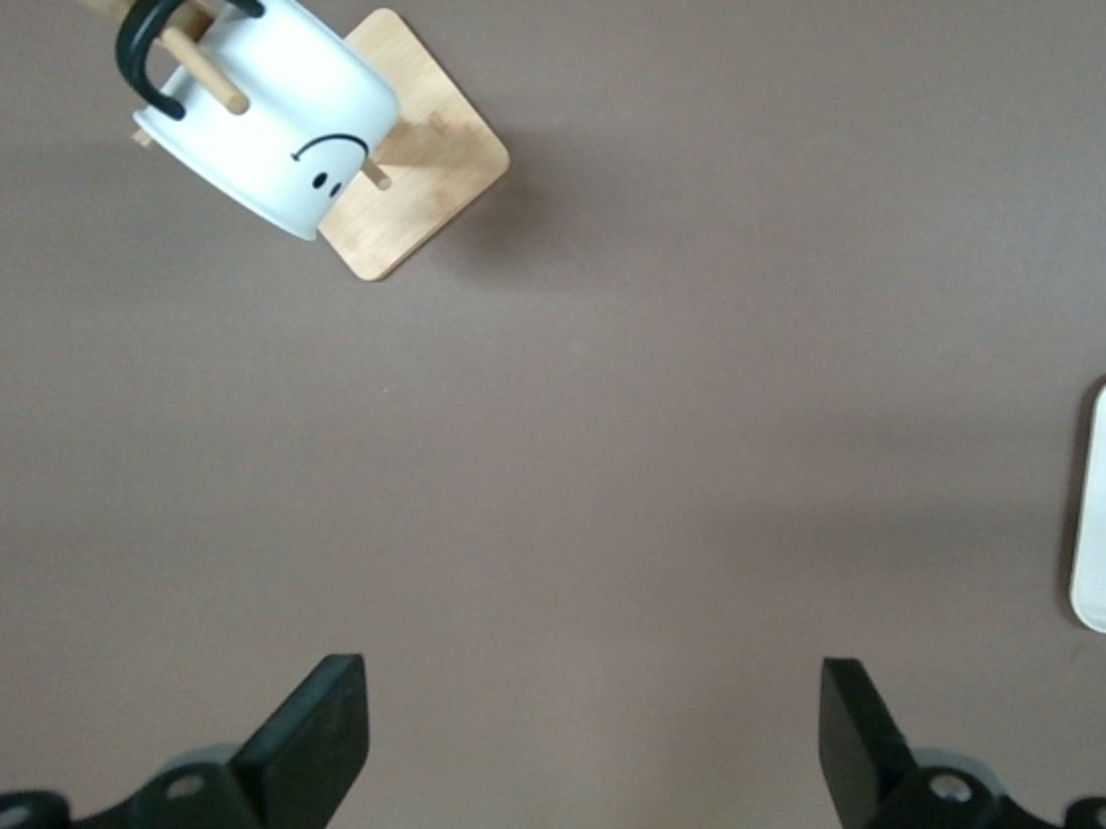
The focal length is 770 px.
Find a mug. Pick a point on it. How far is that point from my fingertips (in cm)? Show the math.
Where the fingertips would meet: pixel (594, 699), depth ≈ 16.4 cm
Mug: pixel (285, 156), depth ≈ 35.9 cm
Ahead = object depth - fingertip depth = 35.9 - 16.4 = 19.5 cm
Right of the fingertips ≈ -15.7 cm
Down from the fingertips ≈ -18.0 cm
Straight-line distance = √(ahead² + right² + down²) = √(19.5² + (-15.7)² + (-18.0)²) = 30.8 cm
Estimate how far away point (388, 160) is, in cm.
62.6
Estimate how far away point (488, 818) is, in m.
0.689
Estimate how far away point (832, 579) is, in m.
0.655
